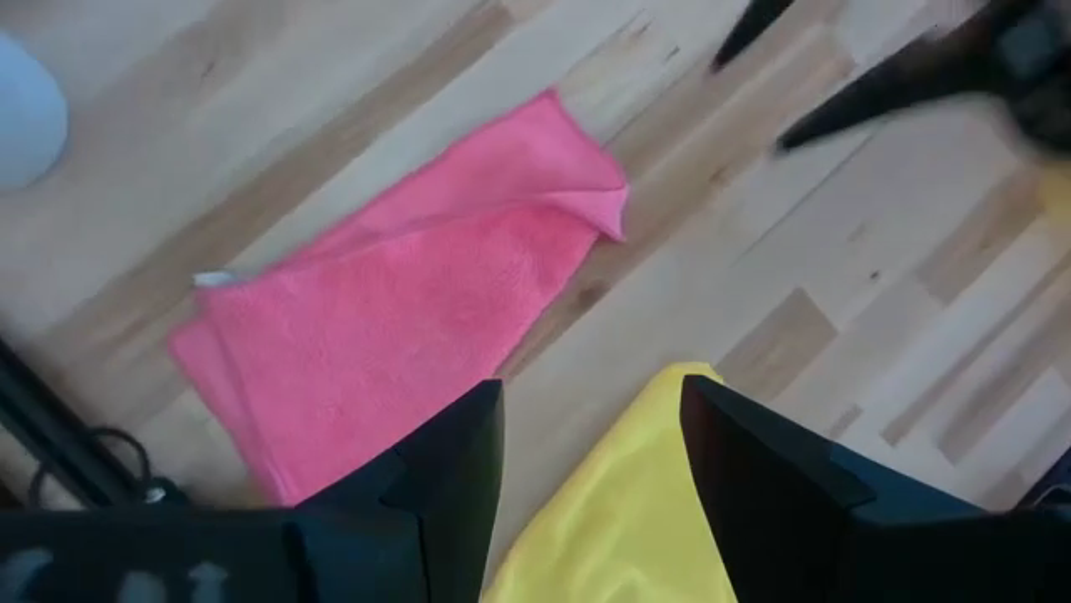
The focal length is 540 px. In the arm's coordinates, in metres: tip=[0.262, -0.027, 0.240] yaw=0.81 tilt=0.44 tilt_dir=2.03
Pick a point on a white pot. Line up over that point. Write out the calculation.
White pot: pixel (30, 97)
Where the gripper would land: (496, 362)
Gap right in the picture ≈ -0.263 m
Gap up in the picture ≈ 0.149 m
Picture right, in the arm's axes = (cos(yaw), sin(yaw)) = (cos(0.81), sin(0.81)) = (0.689, 0.724)
Picture up, in the arm's axes = (-sin(yaw), cos(yaw)) = (-0.724, 0.689)
Move = gap right · picture right + gap up · picture up = -0.263 · (0.689, 0.724) + 0.149 · (-0.724, 0.689) = (-0.289, -0.088) m
Target = tip + move = (0.262, -0.027) + (-0.289, -0.088) = (-0.027, -0.115) m
Distance to move = √((-0.289)² + (-0.088)²) = 0.302 m
Lined up before the move (within 0.02 m)? 0.302 ≥ 0.02, so no
